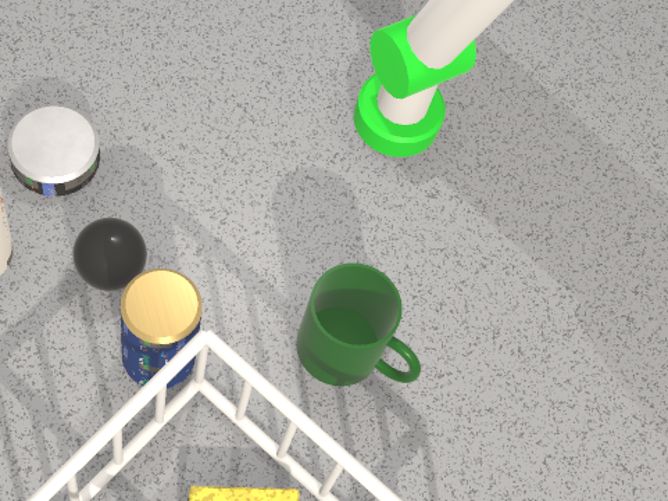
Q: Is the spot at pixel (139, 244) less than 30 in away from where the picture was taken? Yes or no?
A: no
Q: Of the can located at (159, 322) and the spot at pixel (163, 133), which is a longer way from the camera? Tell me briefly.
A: The spot at pixel (163, 133).
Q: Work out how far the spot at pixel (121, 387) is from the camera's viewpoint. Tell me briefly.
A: Depth: 40.7 in.
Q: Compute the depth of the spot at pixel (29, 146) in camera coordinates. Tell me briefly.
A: 42.6 in, roughly.
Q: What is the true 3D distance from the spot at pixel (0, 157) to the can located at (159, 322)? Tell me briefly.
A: Best guess: 11.5 in.
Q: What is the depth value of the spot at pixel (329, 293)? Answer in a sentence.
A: I'd estimate 41.6 in.
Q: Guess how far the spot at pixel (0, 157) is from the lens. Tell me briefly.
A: Approximately 43.7 in.
